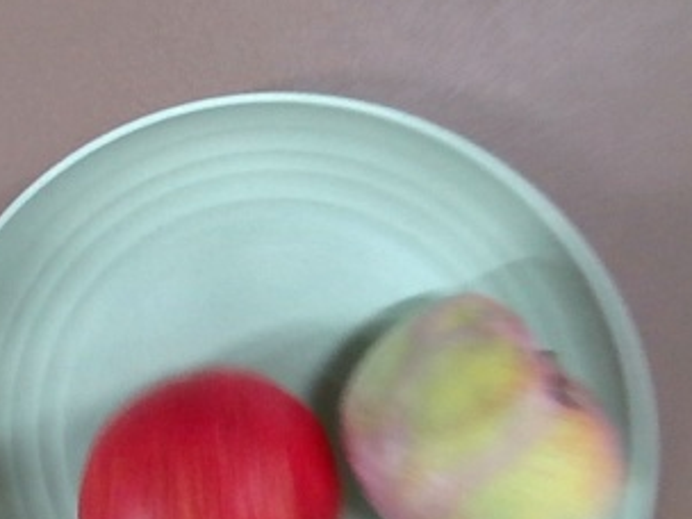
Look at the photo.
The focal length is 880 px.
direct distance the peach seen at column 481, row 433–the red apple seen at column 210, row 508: 71 mm
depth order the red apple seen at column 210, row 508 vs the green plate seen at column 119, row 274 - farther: The green plate
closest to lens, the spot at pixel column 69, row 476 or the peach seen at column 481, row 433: The peach seen at column 481, row 433
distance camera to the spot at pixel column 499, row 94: 278 mm
